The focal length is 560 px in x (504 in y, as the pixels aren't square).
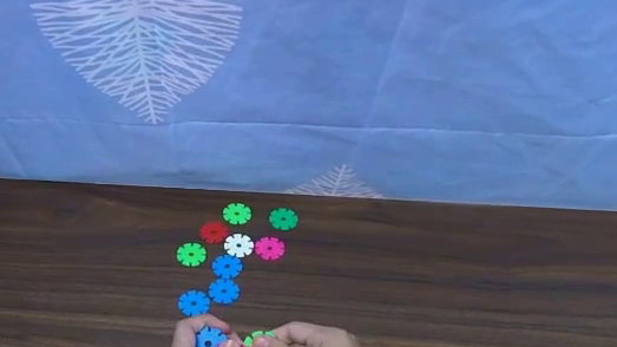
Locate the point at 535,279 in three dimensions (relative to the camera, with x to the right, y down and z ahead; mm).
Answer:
(237, 128, 652)

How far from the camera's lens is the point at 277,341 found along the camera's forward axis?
0.45 meters

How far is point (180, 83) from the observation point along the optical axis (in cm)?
51.9

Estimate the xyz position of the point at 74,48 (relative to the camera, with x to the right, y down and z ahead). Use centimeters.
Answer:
(-19.8, -11.9, 46.7)

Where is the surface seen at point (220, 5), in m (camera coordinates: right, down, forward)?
(-0.070, -0.144, 0.454)

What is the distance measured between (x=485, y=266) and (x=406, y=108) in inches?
8.88

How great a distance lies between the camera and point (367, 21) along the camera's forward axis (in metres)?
0.47

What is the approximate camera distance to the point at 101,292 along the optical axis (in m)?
0.56

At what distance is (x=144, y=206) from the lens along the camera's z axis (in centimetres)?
64.9

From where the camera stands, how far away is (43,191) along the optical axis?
64.1cm

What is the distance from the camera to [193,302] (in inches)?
22.37

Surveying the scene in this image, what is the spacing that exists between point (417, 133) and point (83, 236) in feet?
1.24

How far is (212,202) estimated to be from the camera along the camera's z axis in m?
0.66

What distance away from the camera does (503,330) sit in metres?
0.60
